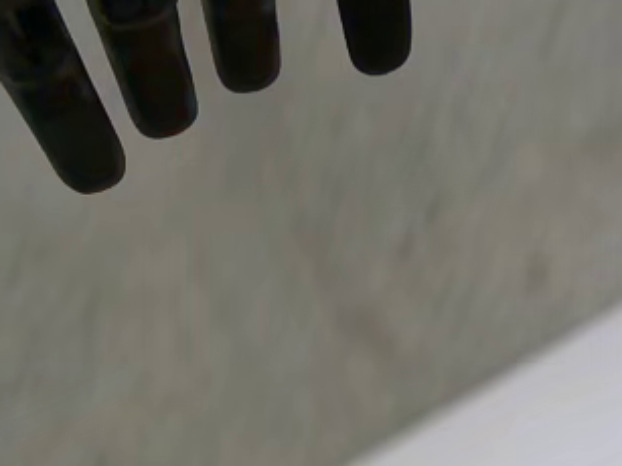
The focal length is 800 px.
Which would the camera see as farther away: point 610,432 or point 96,78?
I think point 96,78.

Which would the camera see as farther away: point 576,132 or point 215,319?
I think point 576,132.

What's the distance to point 229,302 from the camera position?
64.1 centimetres from the camera.

I'd like the distance from the camera to point 130,456.
Roughly 60.5 centimetres.

Find the distance between point 82,244 and the camera.
The depth is 61.0 centimetres.

